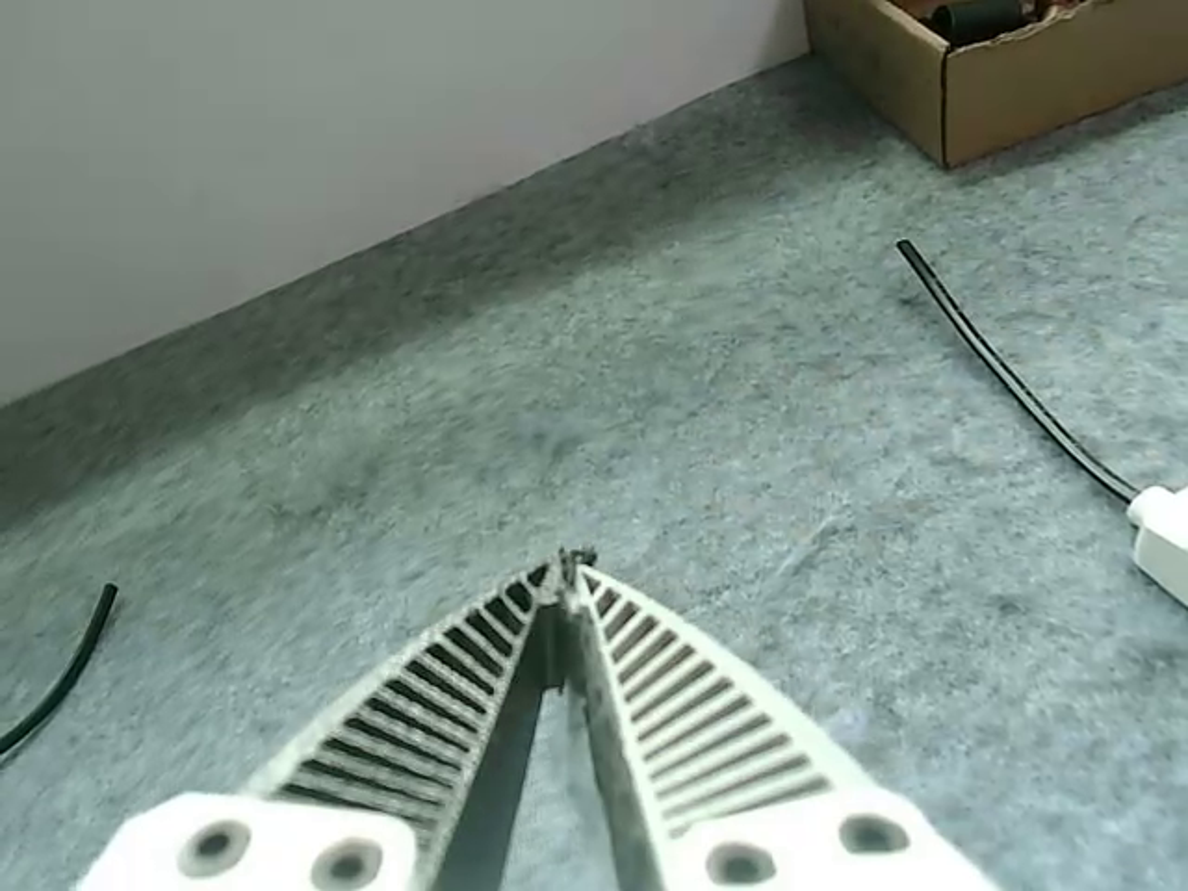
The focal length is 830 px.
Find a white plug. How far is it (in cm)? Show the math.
Location: (1157, 511)
Opposite edges: (1157, 487), (1157, 581)
Size in pixels = 581 − 487 = 94 px
True size ≈ 2.4 cm
Depth = focal length × true size / size in pixels = 830 × 2.4 / 94 = 21.2 cm
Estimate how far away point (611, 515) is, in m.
0.276
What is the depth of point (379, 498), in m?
0.316
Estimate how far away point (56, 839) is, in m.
0.257
